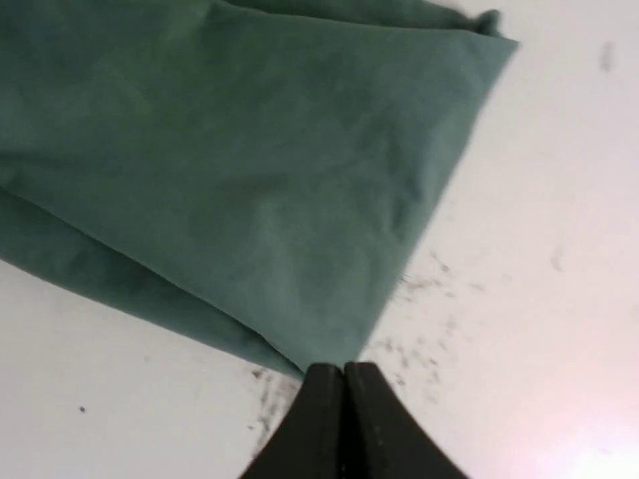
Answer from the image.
### camera to pixel (162, 126) distance pls
Reply in plain English.
32.5 centimeters or so.

### distance pixel (555, 24) and pixel (53, 185)
Reply in plain English.
My estimate is 31.1 centimeters.

### Depth of pixel (421, 319) from the viewer? Reply in plain English.
It's about 35.3 centimeters away.

### Compute the depth of pixel (305, 217) in camera coordinates. Reply in plain English.
Depth: 32.0 centimeters.

### Distance of pixel (53, 185) from the lens? Reply in plain English.
It's roughly 30.6 centimeters from the lens.

